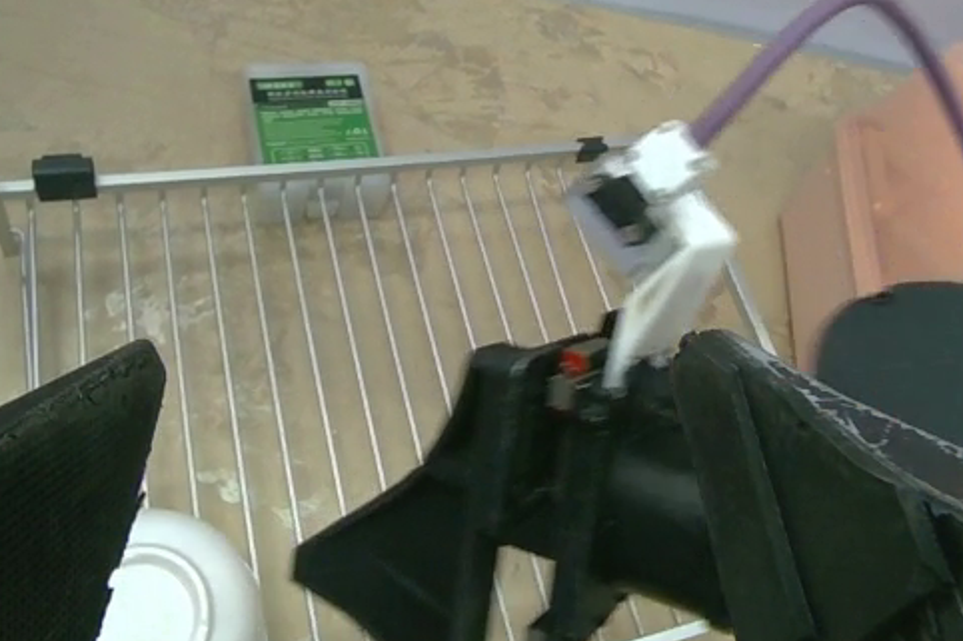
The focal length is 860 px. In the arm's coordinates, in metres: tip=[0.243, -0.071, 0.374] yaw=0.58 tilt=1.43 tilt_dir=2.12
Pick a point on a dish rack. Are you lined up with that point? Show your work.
Dish rack: at (314, 310)
Going straight down, the gripper lands at: (320, 554)
Gap right in the image ~ 0.000 m
Gap up in the image ~ 0.188 m
Image right, in the arm's axes = (cos(yaw), sin(yaw)) = (cos(0.58), sin(0.58)) = (0.836, 0.548)
Image up, in the arm's axes = (-sin(yaw), cos(yaw)) = (-0.548, 0.836)
Move = gap right * image right + gap up * image up = 0.000 * (0.836, 0.548) + 0.188 * (-0.548, 0.836) = (-0.103, 0.157) m
Target = tip + move = (0.243, -0.071) + (-0.103, 0.157) = (0.140, 0.086) m
Length of the move = sqrt((-0.103)**2 + 0.157**2) = 0.188 m
Lined up (within 0.02 m)? 0.188 >= 0.02, so no
